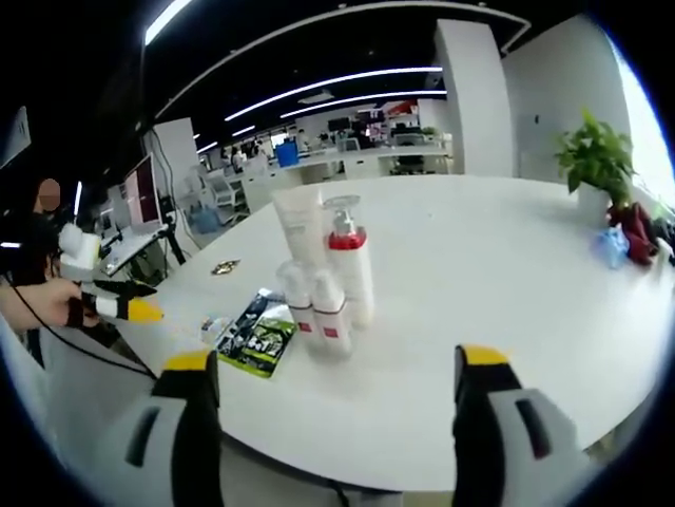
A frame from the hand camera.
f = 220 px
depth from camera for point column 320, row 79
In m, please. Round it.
3.60 metres, roughly.
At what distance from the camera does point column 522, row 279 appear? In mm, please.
The depth is 275 millimetres.
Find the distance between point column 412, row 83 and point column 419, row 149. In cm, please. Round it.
Roughly 319 centimetres in a straight line.
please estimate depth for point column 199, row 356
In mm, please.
The depth is 84 millimetres.
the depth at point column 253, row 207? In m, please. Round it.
Its depth is about 3.02 metres.
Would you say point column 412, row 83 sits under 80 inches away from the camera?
no
